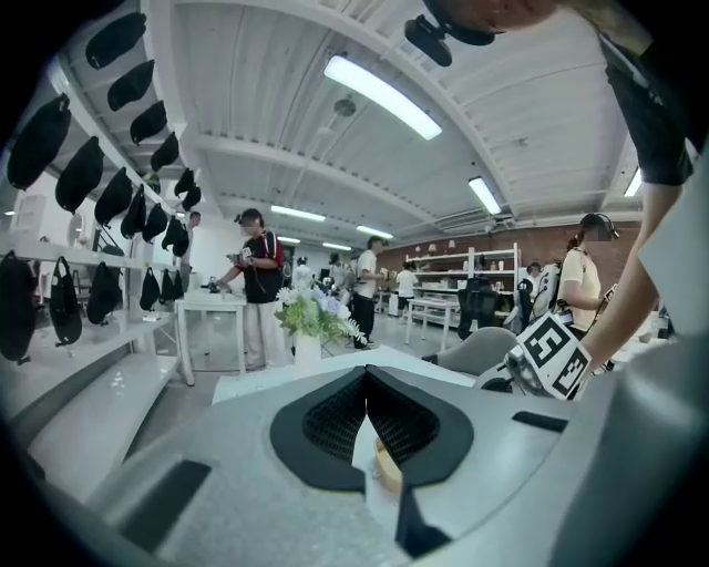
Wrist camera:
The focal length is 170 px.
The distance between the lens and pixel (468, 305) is 1.87 m.
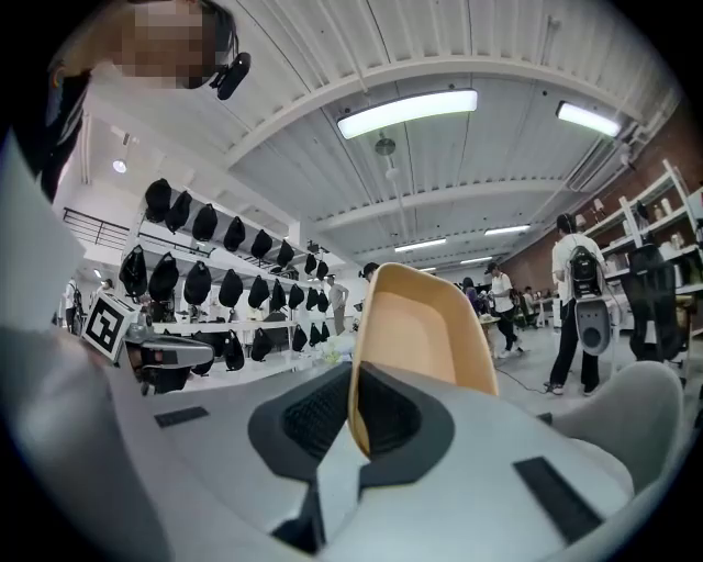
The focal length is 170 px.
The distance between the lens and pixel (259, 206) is 2.07 m.
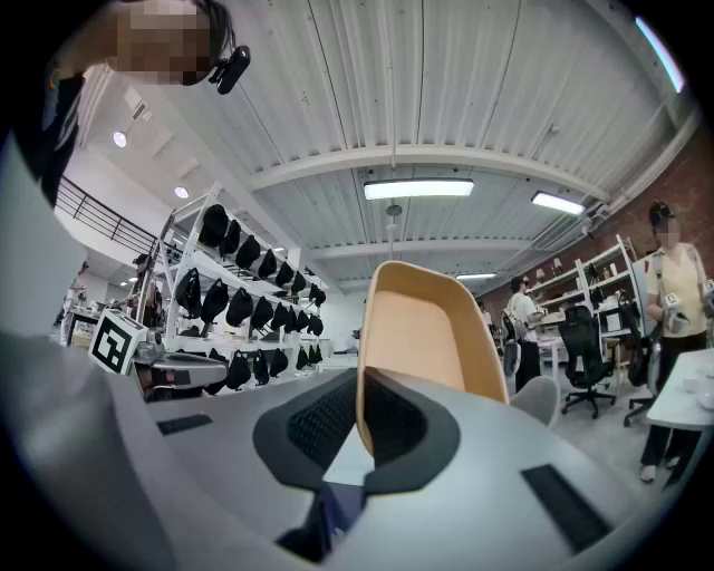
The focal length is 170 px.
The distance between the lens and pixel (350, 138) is 1.35 m.
